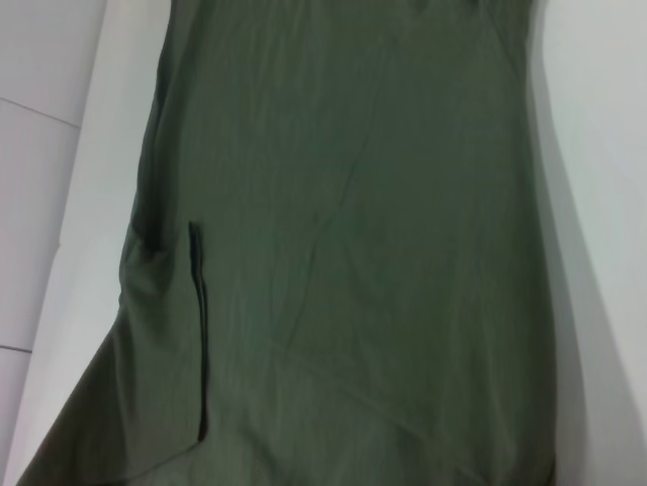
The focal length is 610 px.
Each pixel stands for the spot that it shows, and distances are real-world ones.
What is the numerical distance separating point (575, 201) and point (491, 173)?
0.040m

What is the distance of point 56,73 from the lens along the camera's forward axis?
3.501ft

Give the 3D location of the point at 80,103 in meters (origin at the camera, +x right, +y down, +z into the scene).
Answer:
(-0.435, -0.248, 1.081)

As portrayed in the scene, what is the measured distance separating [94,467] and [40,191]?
631 millimetres

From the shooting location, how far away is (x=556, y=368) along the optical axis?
0.223m

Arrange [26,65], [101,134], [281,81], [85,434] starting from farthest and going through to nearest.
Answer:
1. [26,65]
2. [101,134]
3. [85,434]
4. [281,81]

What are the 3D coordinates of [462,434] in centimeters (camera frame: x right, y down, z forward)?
(5.1, 7.3, 23.6)

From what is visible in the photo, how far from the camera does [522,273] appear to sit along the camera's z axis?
241 mm

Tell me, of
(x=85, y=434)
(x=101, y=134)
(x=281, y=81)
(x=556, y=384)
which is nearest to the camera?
(x=556, y=384)

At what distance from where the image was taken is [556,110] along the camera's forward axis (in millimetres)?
249

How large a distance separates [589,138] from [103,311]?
564 millimetres

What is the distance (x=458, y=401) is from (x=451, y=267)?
57 millimetres

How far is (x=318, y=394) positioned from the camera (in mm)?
313

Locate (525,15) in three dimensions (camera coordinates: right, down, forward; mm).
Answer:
(84, -99, 267)

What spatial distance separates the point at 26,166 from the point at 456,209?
2.970 feet

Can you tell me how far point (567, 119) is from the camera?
0.244 metres

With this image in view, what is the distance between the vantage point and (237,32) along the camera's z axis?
0.554m

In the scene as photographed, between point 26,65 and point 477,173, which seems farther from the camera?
point 26,65

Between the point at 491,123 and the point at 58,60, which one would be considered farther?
the point at 58,60

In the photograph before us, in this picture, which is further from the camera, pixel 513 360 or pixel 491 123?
pixel 491 123

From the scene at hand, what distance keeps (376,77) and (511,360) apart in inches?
7.18

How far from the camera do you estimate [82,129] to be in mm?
1030

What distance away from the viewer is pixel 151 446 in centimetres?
45.0
